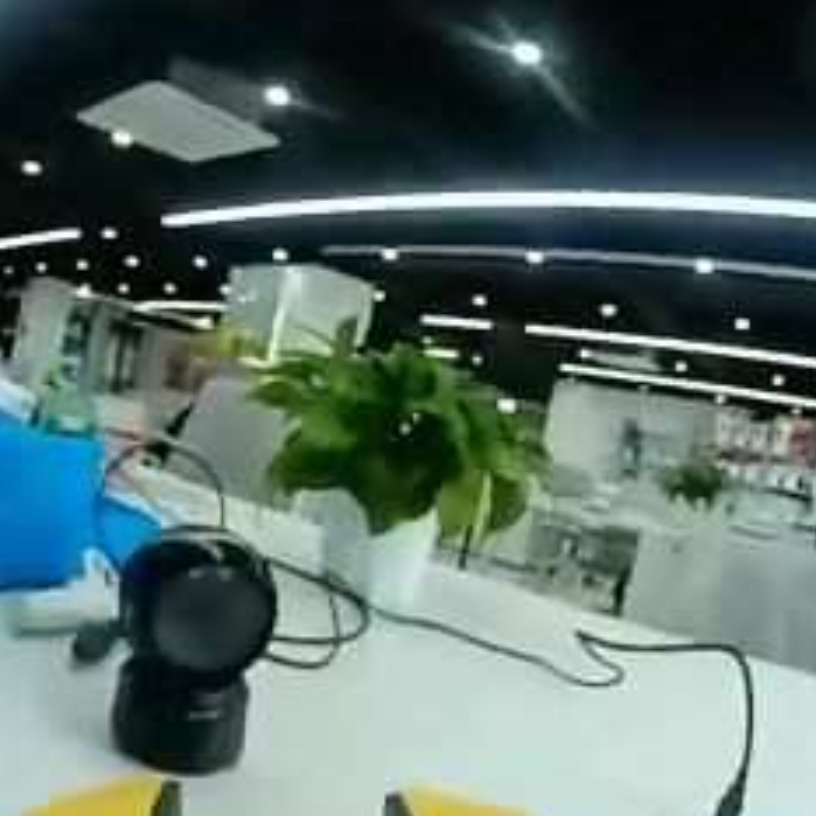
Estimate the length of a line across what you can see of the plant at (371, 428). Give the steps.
Physical size ≈ 33.9 cm
Edges: (265, 381), (527, 499)
Size in the image = √((527 - 265)² + (499 - 381)²) = 287 px
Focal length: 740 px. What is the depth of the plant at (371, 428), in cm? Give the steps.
Depth = focal length · physical size / size in the image = 740 · 33.9 / 287 = 87.4 cm
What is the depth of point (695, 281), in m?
4.522
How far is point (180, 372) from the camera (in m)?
4.599
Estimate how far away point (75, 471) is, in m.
0.642
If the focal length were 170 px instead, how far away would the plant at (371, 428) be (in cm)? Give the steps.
Depth = focal length · physical size / size in the image = 170 · 33.9 / 287 = 20.1 cm
